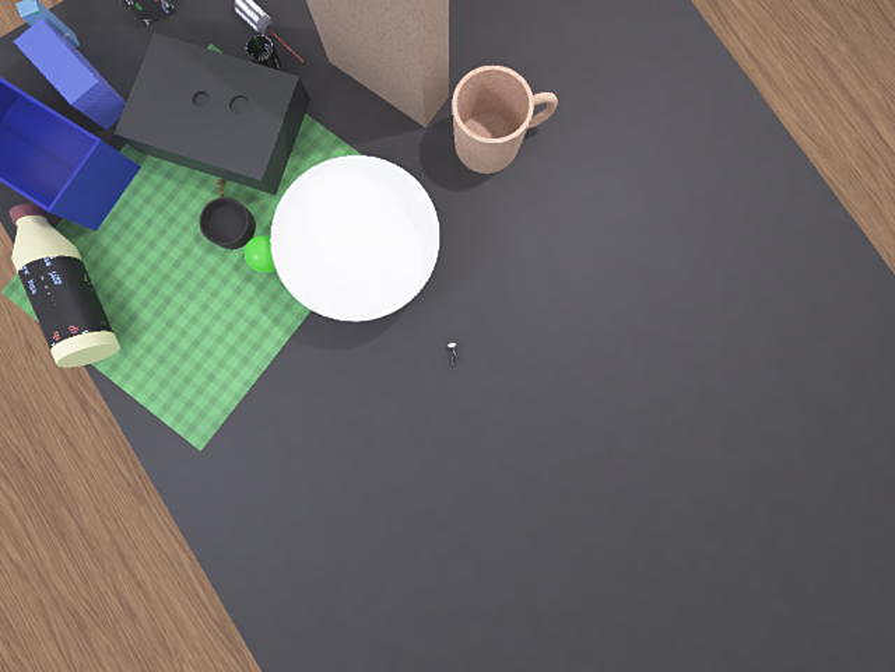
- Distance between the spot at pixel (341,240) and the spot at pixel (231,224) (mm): 127
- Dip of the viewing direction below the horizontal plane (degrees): 85
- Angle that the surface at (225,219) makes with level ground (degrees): 0
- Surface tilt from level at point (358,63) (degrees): 90
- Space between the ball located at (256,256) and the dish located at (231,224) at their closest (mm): 12
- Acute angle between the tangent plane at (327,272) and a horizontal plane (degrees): 26
